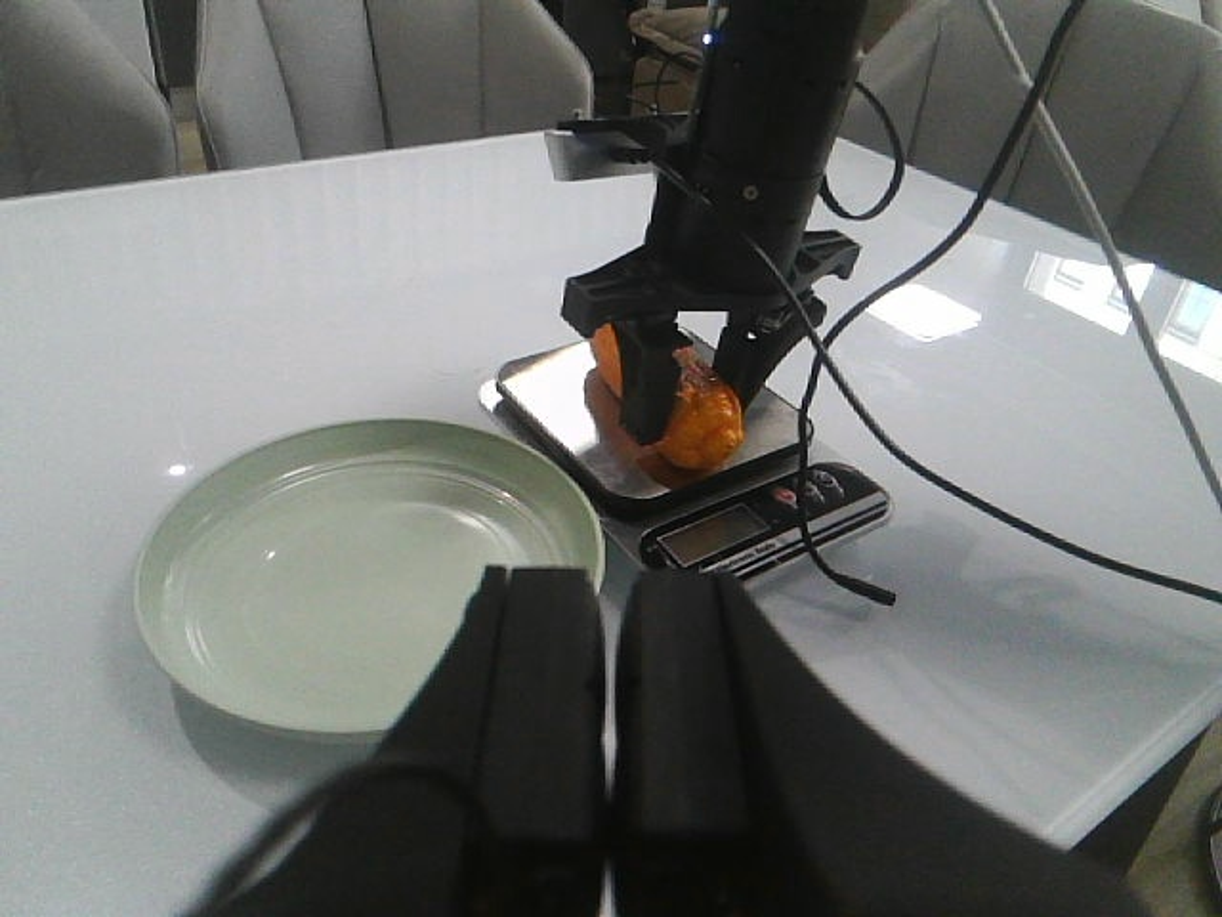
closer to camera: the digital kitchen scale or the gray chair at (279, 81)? The digital kitchen scale
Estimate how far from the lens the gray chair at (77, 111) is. Around 95.4 cm
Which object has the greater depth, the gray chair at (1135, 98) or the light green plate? The gray chair
